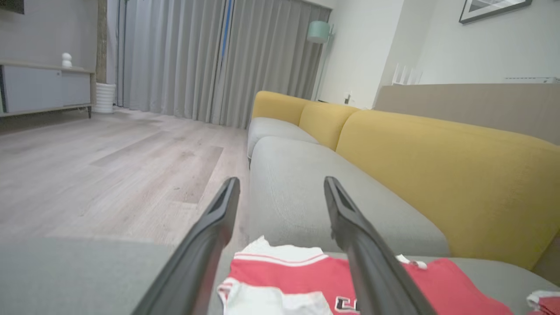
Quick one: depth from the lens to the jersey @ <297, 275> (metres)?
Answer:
0.30
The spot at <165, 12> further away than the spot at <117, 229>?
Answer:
Yes
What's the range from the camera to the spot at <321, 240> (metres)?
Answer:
0.52
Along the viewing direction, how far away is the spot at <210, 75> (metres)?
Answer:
3.25
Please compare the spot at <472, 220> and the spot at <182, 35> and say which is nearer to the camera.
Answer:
spot at <472, 220>
